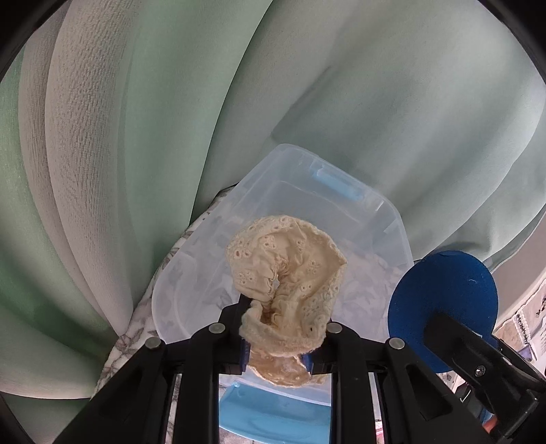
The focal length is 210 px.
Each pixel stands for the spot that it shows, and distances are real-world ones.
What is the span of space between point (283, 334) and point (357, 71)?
0.329m

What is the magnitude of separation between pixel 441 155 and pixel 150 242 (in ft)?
1.540

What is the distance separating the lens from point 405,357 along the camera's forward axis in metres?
0.053

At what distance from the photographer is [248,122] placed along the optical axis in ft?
0.864

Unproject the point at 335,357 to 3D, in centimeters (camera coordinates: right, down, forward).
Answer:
(2.4, 4.6, 6.7)

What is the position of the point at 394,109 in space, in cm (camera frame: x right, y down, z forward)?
(17.8, -18.1, 22.4)

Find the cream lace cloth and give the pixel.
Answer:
[286,273]

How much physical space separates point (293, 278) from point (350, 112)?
28.7 cm

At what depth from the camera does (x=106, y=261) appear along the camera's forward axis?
15.3cm

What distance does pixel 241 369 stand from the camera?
6.6 cm

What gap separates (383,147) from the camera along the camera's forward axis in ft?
0.898

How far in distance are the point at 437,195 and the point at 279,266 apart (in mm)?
342

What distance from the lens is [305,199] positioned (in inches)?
13.65

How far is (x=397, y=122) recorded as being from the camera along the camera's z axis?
23.6cm

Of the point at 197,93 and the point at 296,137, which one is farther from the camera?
the point at 296,137

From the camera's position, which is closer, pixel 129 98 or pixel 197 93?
pixel 129 98

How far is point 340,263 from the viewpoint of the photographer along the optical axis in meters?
0.094

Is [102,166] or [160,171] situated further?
[160,171]
